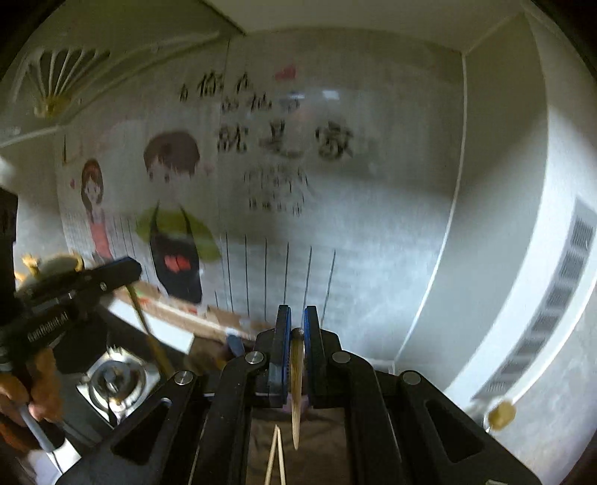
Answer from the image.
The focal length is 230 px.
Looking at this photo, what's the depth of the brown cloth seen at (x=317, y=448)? Depth: 31.3 cm.
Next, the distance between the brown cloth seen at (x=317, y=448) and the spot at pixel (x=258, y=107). My estimate is 60.6 cm.
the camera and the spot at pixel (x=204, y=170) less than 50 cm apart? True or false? True.
